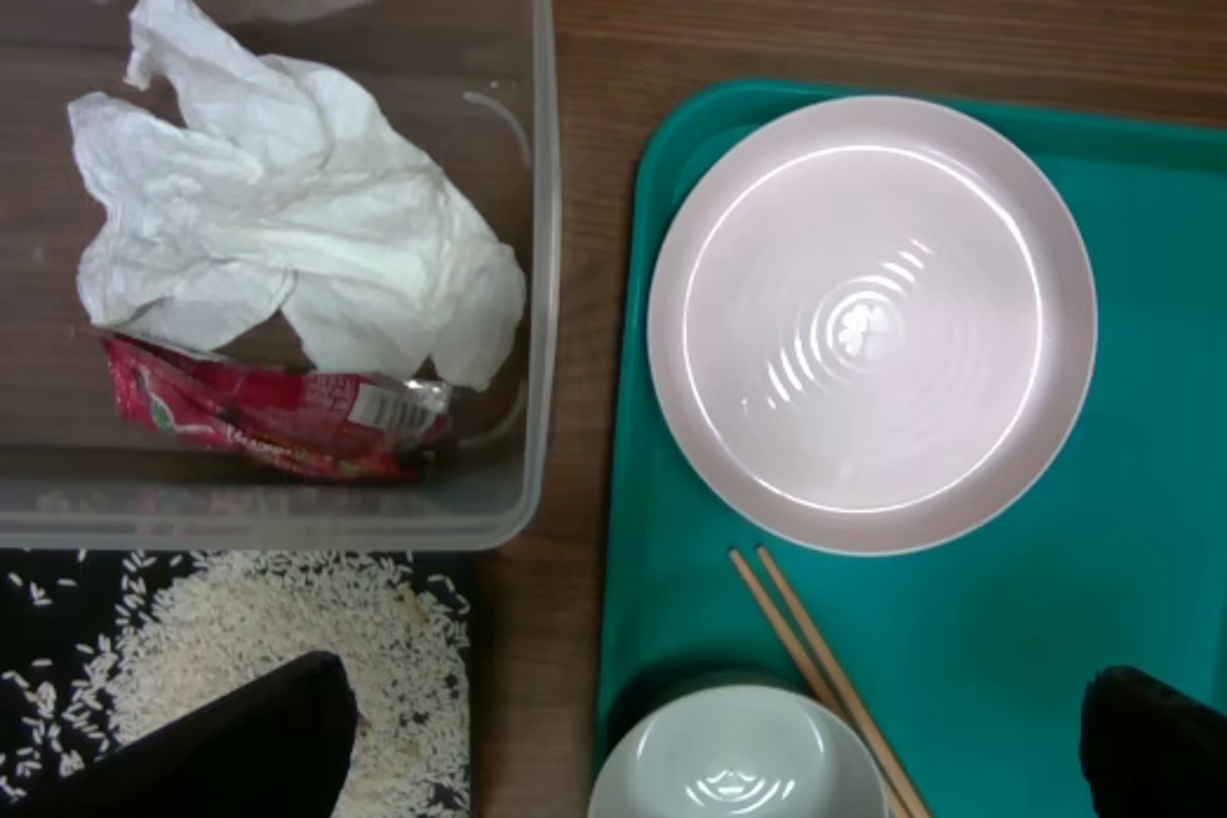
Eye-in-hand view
**If I add a logo on one half, which half makes it overlap the plate at (873, 309), left or right?**
right

**Which side of the image, right or left, is nearer to the plate at (873, 309)?**
right

